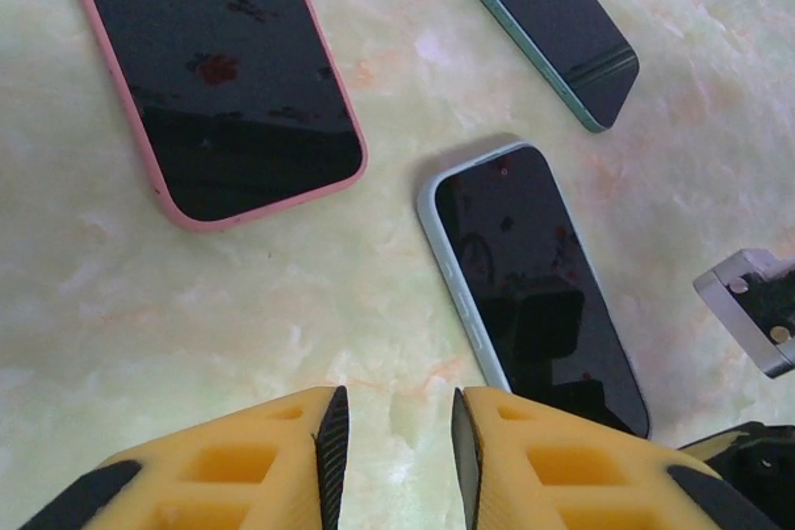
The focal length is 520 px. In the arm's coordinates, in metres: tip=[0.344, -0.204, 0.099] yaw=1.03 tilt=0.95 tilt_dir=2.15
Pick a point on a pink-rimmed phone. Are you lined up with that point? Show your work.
Pink-rimmed phone: pixel (213, 61)
Where the gripper would land, going straight down: (264, 380)
Offset right in the picture: about -0.031 m
Offset up in the picture: about 0.099 m
Picture right, in the arm's axes = (cos(yaw), sin(yaw)) = (cos(1.03), sin(1.03)) = (0.515, 0.857)
Picture up, in the arm's axes = (-sin(yaw), cos(yaw)) = (-0.857, 0.515)
Move = offset right * picture right + offset up * picture up = -0.031 * (0.515, 0.857) + 0.099 * (-0.857, 0.515) = (-0.101, 0.024) m
New position = tip + move = (0.344, -0.204) + (-0.101, 0.024) = (0.243, -0.180) m
Length of the move = sqrt((-0.101)^2 + 0.024^2) = 0.104 m
Lined up (within 0.02 m)? 0.104 >= 0.02, so no
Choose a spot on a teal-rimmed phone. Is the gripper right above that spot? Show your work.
Teal-rimmed phone: pixel (534, 1)
Where the gripper would land, going straight down: (264, 380)
Offset right in the picture: about 0.118 m
Offset up in the picture: about 0.188 m
Picture right, in the arm's axes = (cos(yaw), sin(yaw)) = (cos(1.03), sin(1.03)) = (0.515, 0.857)
Picture up, in the arm's axes = (-sin(yaw), cos(yaw)) = (-0.857, 0.515)
Move = offset right * picture right + offset up * picture up = 0.118 * (0.515, 0.857) + 0.188 * (-0.857, 0.515) = (-0.100, 0.198) m
New position = tip + move = (0.344, -0.204) + (-0.100, 0.198) = (0.244, -0.006) m
Length of the move = sqrt((-0.100)^2 + 0.198^2) = 0.222 m
Lined up (within 0.02 m)? 0.222 >= 0.02, so no
